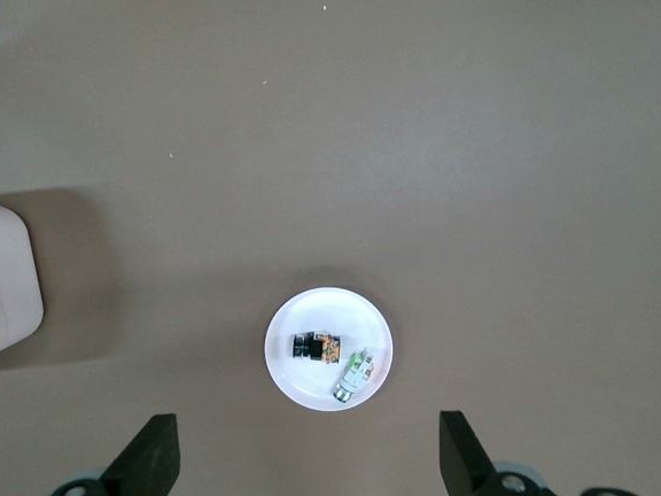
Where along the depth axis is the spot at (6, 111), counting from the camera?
638 mm.
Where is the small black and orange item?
It is on the white plate.
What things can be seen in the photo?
There is a white plate holding two small items, part of a white object at the left edge, and dark gripper parts at the bottom, all against a grey-brown surface.
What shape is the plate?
The plate is round.
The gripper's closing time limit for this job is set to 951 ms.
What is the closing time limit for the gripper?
951 ms
